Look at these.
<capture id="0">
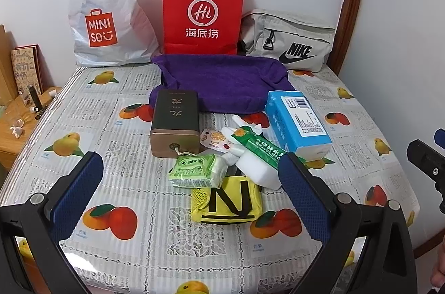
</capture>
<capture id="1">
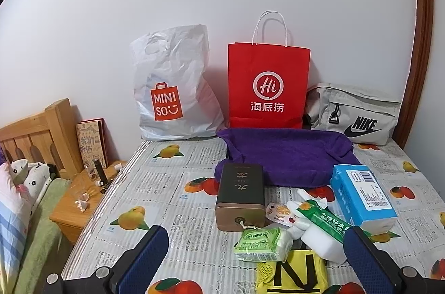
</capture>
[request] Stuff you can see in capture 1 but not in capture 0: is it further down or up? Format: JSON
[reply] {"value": "up"}
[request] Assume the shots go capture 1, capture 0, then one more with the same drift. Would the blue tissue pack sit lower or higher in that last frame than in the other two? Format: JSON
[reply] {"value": "higher"}
